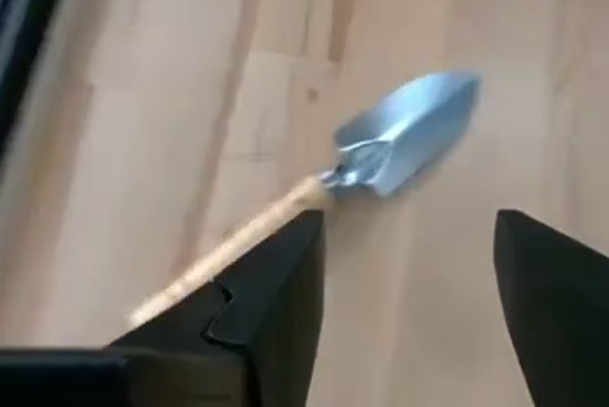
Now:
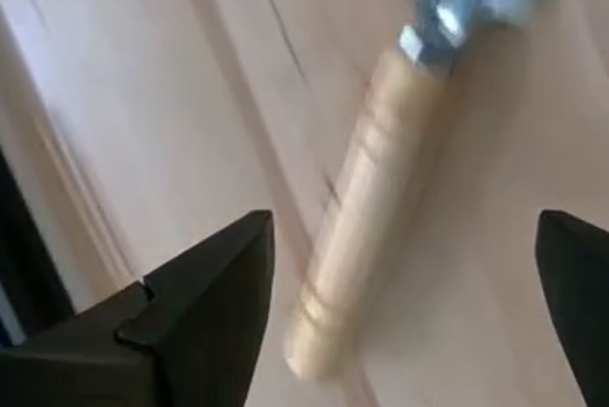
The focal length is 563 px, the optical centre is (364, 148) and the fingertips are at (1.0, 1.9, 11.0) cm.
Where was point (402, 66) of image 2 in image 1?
[314, 187]
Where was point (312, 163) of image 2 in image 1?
[227, 212]
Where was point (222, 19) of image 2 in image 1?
[232, 109]
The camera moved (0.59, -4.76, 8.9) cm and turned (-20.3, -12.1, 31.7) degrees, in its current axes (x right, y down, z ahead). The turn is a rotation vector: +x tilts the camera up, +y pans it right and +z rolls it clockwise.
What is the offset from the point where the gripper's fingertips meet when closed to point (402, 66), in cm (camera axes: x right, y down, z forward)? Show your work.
Same point in image 1: (314, 187)
Lens distortion: small
Corrected for the turn = (314, 187) rotated by (20.3, 12.1, -31.7) degrees = (402, -19)
Disparity in y = -19 - 66 = -85 px
Pixels from centre = -19 - 148 = -167 px
Depth = (focal length · move down - pixels from centre · move ahead) / disparity = (563 · (-4.76) - (-167) · 8.9) / (-85) = (-2679.88 - (-1486.3)) / (-85) = -1193.58 / (-85) = 14.0 cm
Right of the camera = (x - centre x) · depth / focal length = (402 - 364) · 14.0 / 563 = 0.9 cm
Down from the camera = (y - centre y) · depth / focal length = (66 - 148) · 14.0 / 563 = -2.0 cm
Offset = (right, down, depth) - fingertips = (0.9, -2.0, 14.0) - (1.0, 1.9, 11.0) = (-0.1, -3.9, 3.0) cm
If I closed now, would that point be between the fingertips? no
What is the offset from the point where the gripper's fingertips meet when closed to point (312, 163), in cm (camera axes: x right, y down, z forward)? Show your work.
Same point in image 1: (227, 212)
Lens distortion: small
Corrected for the turn = (227, 212) rotated by (20.3, 12.1, -31.7) degrees = (342, 50)
Disparity in y = 50 - 163 = -113 px
Pixels from centre = 50 - 148 = -98 px
Depth = (focal length · move down - pixels from centre · move ahead) / disparity = (563 · (-4.76) - (-98) · 8.9) / (-113) = (-2679.88 - (-872.2)) / (-113) = -1807.68 / (-113) = 16.0 cm
Right of the camera = (x - centre x) · depth / focal length = (312 - 364) · 16.0 / 563 = -1.5 cm
Down from the camera = (y - centre y) · depth / focal length = (163 - 148) · 16.0 / 563 = 0.4 cm
Offset = (right, down, depth) - fingertips = (-1.5, 0.4, 16.0) - (1.0, 1.9, 11.0) = (-2.5, -1.5, 5.0) cm
If I closed now, would that point be between the fingertips? no
